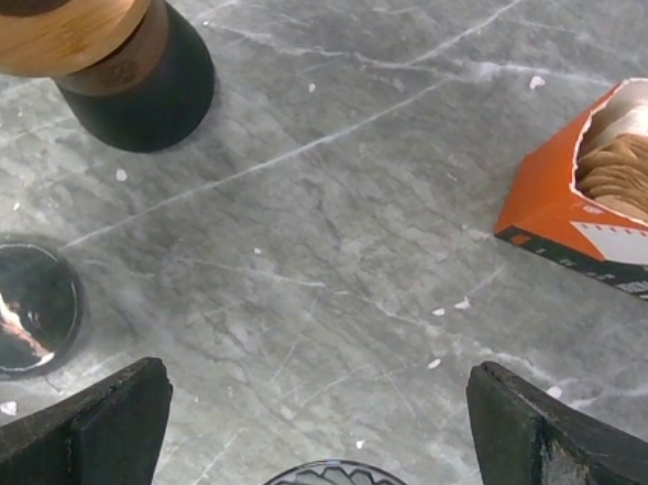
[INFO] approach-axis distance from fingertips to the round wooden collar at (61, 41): 14 centimeters
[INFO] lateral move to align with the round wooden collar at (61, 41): left by 11 centimeters
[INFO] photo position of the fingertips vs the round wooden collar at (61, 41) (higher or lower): lower
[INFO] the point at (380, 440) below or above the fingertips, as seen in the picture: below
